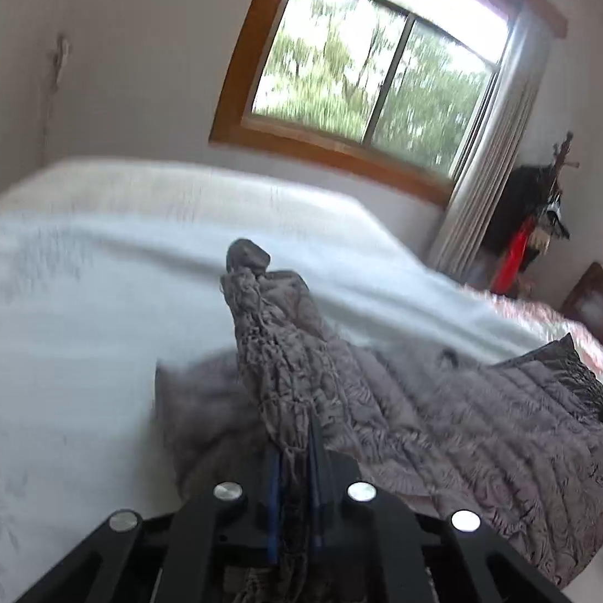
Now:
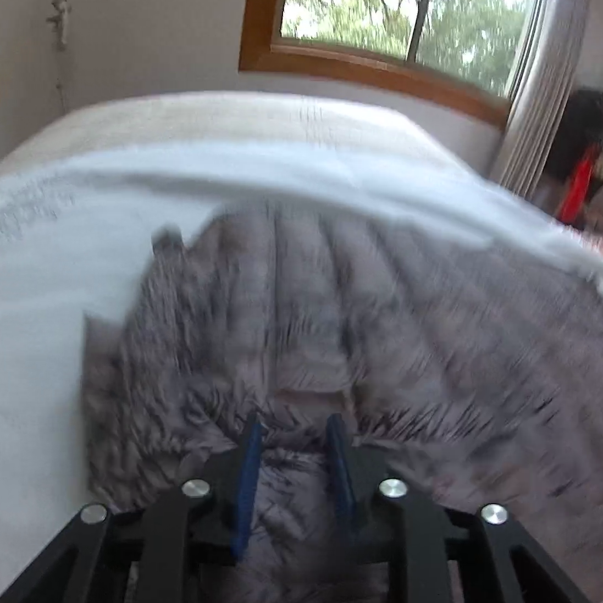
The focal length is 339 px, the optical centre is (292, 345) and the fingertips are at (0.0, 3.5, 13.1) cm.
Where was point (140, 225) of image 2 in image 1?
[162, 298]
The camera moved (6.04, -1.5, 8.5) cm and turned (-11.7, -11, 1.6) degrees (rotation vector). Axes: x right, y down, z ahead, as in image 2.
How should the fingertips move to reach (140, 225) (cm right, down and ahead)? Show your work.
Same point in image 1: (162, 298)
Lens distortion: too large to triangulate
Estimated depth ≈ 27.3 cm
Right of the camera ≈ -13.8 cm
Down from the camera ≈ -10.9 cm
Offset = (right, down, depth) - fingertips = (-13.8, -10.9, 27.3) - (0.0, 3.5, 13.1) = (-13.8, -14.4, 14.2) cm
Between the fingers? no
